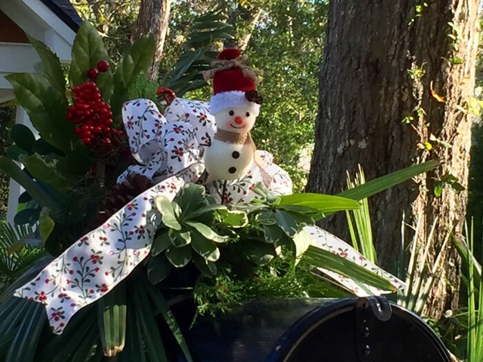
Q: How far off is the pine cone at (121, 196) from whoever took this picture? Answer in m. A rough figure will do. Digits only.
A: 1.17
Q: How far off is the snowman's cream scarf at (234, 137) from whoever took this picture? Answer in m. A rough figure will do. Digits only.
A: 1.17
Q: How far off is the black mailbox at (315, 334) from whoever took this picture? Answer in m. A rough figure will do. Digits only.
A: 1.09
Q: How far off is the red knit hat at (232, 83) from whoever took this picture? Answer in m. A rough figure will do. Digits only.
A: 1.18
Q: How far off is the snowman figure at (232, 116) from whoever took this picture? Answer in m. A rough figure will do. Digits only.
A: 1.17
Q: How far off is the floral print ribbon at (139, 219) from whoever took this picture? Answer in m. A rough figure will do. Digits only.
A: 1.12
